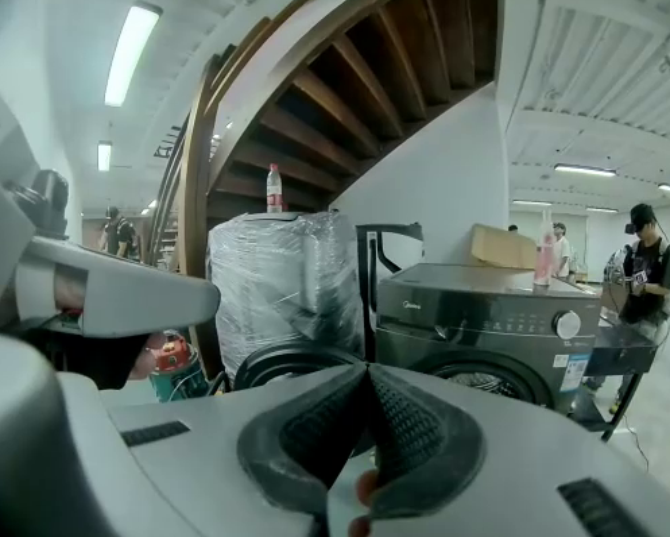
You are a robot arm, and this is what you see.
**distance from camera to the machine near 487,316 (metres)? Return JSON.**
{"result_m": 0.39}

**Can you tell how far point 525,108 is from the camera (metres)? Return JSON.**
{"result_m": 1.37}

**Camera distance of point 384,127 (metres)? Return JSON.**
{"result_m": 1.49}

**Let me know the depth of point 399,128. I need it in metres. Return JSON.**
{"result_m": 1.52}

